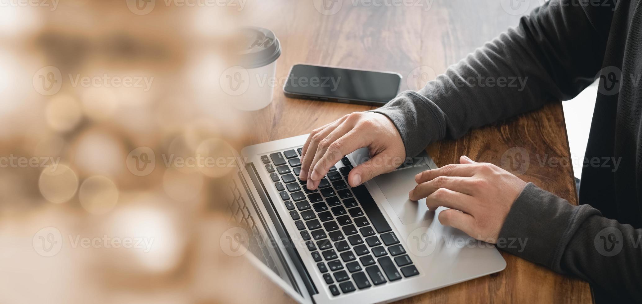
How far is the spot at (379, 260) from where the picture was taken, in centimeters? 67 cm
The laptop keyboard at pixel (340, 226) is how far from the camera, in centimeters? 71 cm
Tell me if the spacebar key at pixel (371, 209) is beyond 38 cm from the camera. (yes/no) Yes
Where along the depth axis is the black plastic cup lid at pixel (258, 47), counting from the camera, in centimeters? 80 cm
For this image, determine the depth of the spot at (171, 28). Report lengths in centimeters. 37 cm
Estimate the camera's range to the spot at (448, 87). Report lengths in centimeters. 86 cm
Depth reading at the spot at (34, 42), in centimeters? 35 cm
